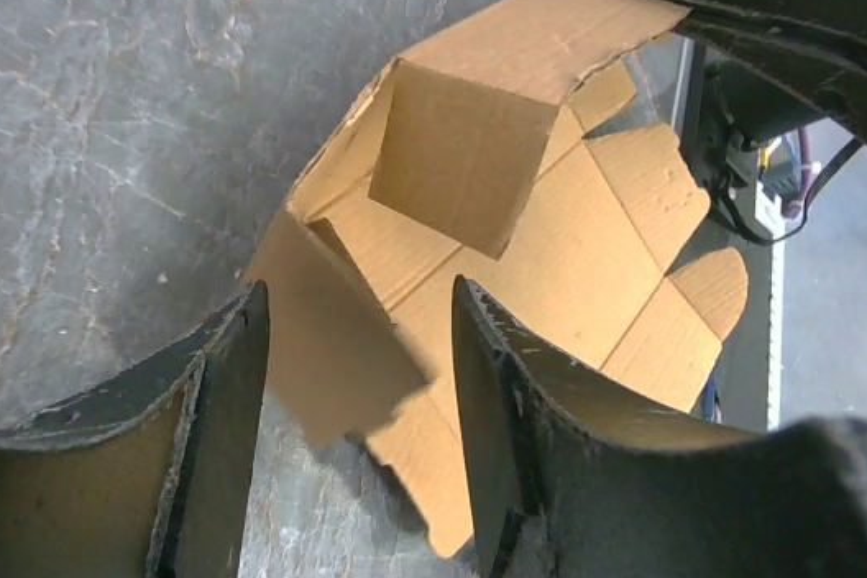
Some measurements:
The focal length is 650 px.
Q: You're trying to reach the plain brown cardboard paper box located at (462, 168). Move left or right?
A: right
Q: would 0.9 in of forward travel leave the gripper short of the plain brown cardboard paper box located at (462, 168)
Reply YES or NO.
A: YES
